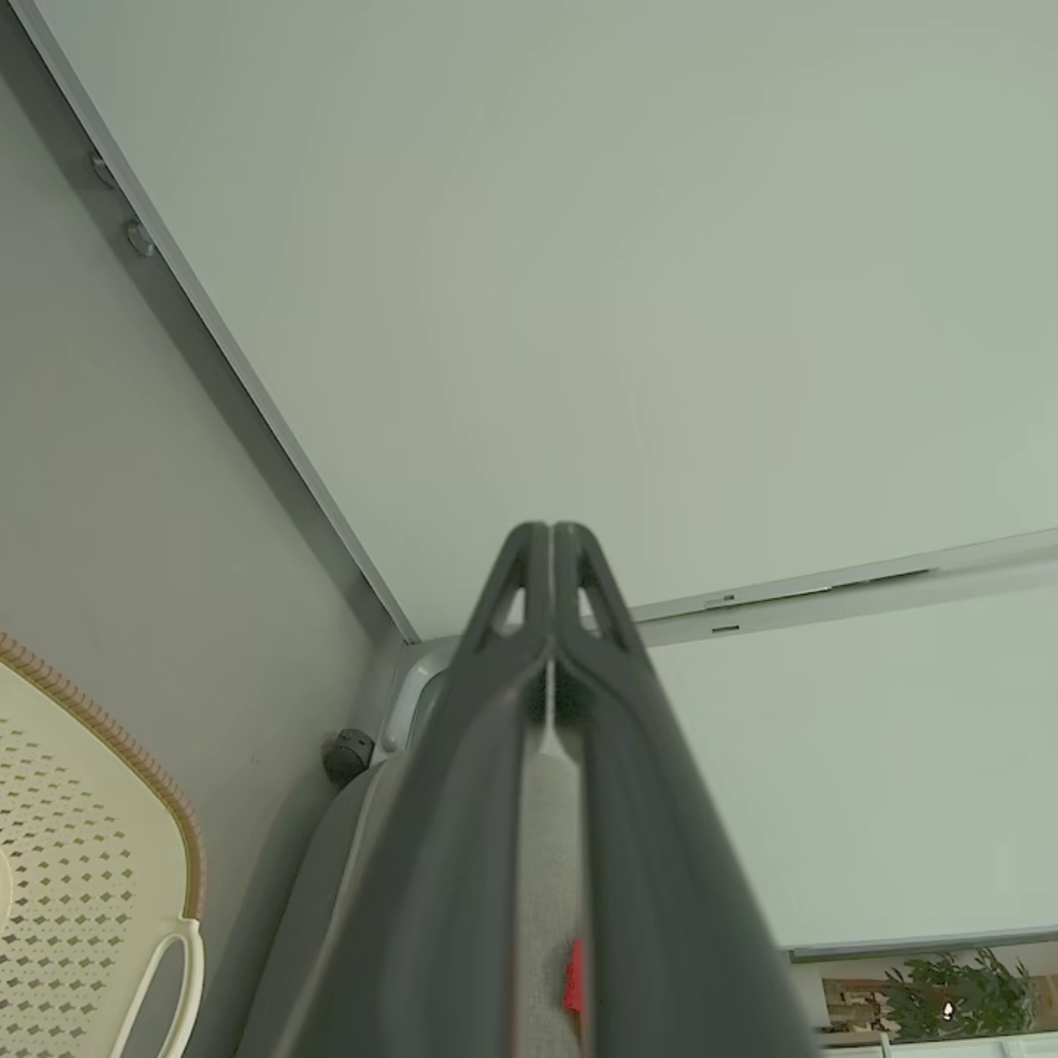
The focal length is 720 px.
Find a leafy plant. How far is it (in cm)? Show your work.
Pixel: (939, 998)
Opposite edges: (886, 1001), (1033, 988)
Apparent size = √((1033 - 886)² + (1001 - 988)²) = 148 px
Actual size ≈ 84.2 cm
Depth = focal length · actual size / apparent size = 720 · 84.2 / 148 = 409.6 cm
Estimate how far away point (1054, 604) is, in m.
0.859
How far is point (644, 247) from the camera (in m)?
0.645
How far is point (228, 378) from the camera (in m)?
0.829
